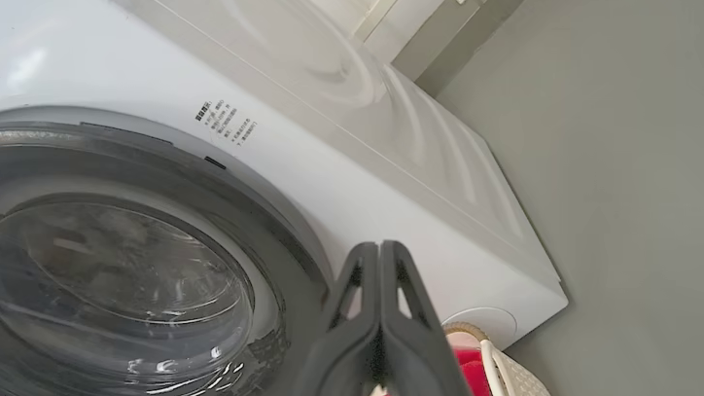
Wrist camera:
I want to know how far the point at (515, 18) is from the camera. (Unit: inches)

The point at (515, 18) sits about 40.8in away.

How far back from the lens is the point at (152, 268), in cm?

54.8cm.

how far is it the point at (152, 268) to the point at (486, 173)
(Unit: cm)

Roughly 44.7cm.

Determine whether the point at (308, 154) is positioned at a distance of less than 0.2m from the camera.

no

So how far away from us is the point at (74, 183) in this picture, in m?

About 0.407m from the camera.

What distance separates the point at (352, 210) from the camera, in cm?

Around 46.6cm.

